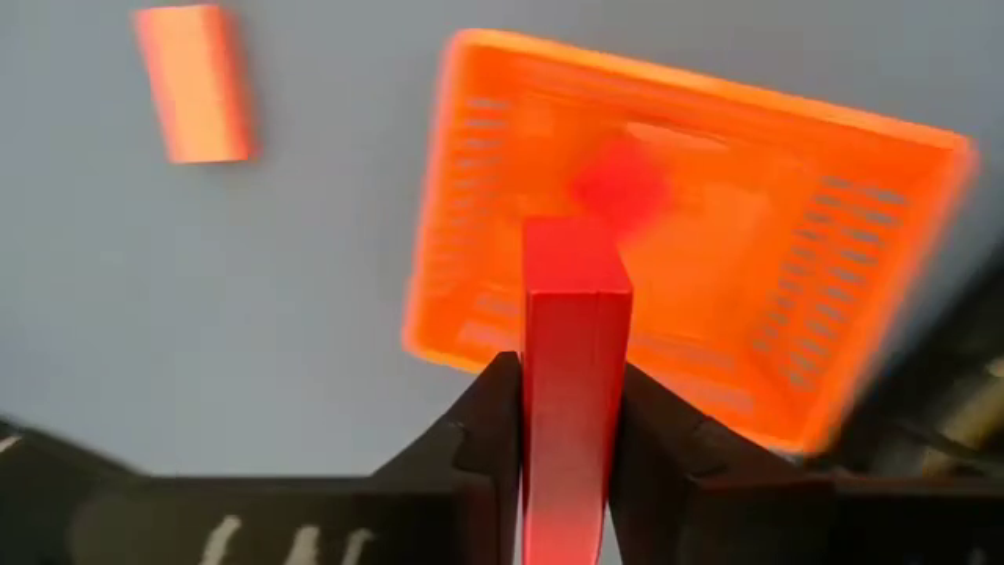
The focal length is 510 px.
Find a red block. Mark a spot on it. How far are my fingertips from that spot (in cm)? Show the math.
Where the fingertips would meet: pixel (553, 371), depth ≈ 10.9 cm
Red block: pixel (576, 281), depth ≈ 7.1 cm
Ahead = object depth − fingertip depth = 7.1 − 10.9 = -3.8 cm
Right of the fingertips ≈ -0.1 cm
Down from the fingertips ≈ -1.9 cm
Total distance = √(ahead² + right² + down²) = √((-3.8)² + (-0.1)² + (-1.9)²) = 4.2 cm
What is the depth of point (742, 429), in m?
0.186
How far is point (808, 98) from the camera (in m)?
0.190
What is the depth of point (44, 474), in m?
0.331
